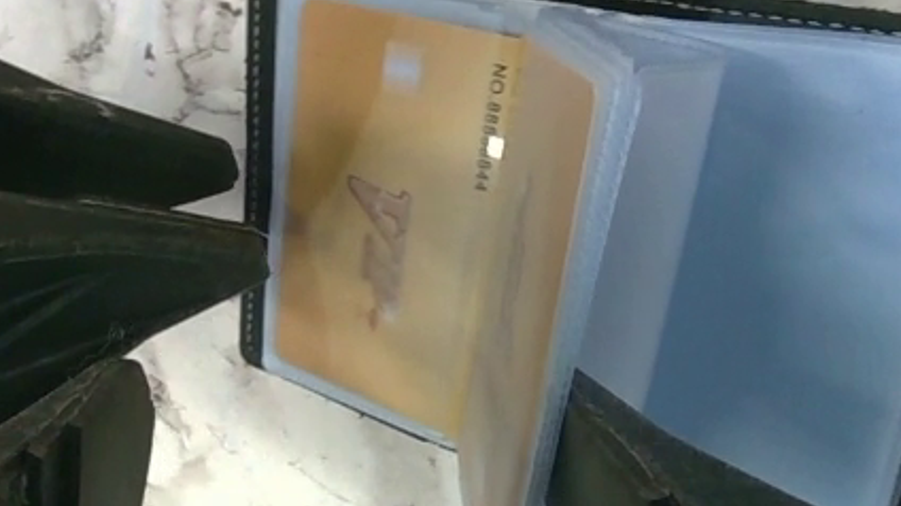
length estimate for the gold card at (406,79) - 83 mm.
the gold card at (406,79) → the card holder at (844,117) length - 79 mm.
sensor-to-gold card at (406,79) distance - 182 mm.
